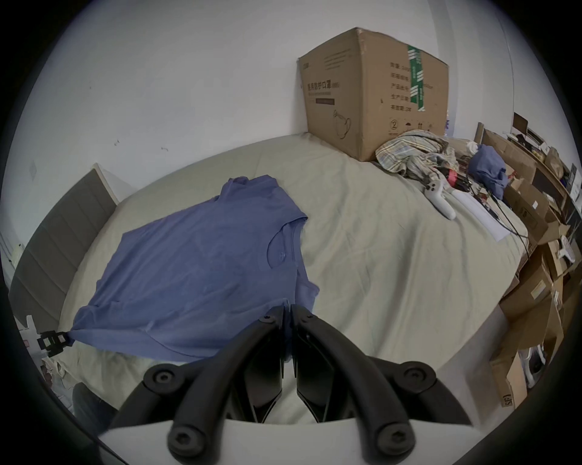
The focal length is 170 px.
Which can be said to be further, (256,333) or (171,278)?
(171,278)

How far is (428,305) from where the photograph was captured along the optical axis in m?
0.195

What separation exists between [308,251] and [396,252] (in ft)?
0.533

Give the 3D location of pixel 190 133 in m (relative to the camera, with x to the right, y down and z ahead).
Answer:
(-0.597, -0.592, 0.800)

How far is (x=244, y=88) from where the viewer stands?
71.8 centimetres

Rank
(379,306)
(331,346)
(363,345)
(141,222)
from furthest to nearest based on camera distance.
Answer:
1. (141,222)
2. (379,306)
3. (363,345)
4. (331,346)

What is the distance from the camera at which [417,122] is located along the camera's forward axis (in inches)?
18.50

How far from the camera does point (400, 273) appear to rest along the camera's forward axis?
244 mm

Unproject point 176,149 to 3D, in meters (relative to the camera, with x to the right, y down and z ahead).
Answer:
(-0.703, -0.517, 0.829)

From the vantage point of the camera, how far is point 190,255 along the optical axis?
1.071 ft

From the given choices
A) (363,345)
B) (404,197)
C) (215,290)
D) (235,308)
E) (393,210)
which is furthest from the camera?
(404,197)

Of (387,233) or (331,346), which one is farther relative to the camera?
(387,233)

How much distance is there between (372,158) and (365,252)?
17.58 inches

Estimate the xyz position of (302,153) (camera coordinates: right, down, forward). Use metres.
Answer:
(0.050, -0.330, 0.669)

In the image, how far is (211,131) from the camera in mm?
836

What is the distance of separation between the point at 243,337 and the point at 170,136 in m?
1.172

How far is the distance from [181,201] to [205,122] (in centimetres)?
58.9

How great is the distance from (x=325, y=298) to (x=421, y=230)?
25.3 centimetres

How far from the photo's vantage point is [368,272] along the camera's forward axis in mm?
258

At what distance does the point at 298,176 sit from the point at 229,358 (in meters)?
0.517

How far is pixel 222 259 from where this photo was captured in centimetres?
30.7

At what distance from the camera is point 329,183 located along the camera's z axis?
468 millimetres

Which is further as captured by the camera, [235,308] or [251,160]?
[251,160]
